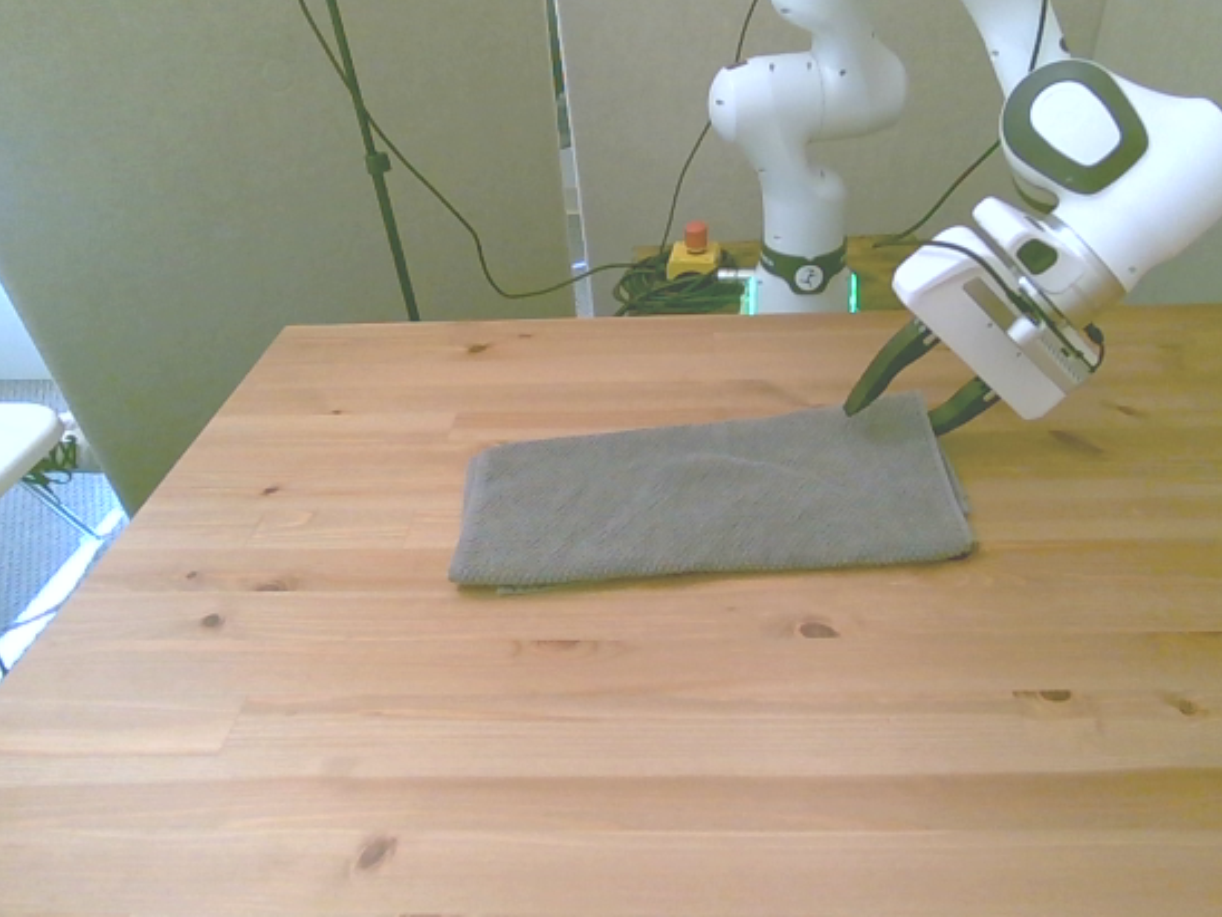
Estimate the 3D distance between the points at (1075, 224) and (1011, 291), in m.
0.07
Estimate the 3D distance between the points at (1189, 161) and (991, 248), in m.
0.15
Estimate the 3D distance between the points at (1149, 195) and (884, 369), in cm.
22.7
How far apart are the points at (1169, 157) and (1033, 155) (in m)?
0.09
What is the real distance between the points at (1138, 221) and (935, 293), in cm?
15.0
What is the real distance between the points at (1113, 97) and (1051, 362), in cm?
21.2
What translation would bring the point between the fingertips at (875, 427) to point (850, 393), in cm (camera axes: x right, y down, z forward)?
-2.6, -2.9, -2.4
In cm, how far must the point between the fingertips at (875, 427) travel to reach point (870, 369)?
6.1
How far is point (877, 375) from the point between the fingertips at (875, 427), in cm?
6.4
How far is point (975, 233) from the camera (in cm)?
66.0
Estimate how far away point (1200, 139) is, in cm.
61.8
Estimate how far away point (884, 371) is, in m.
0.71
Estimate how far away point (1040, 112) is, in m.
0.65
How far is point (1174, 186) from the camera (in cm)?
62.3
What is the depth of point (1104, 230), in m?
0.64
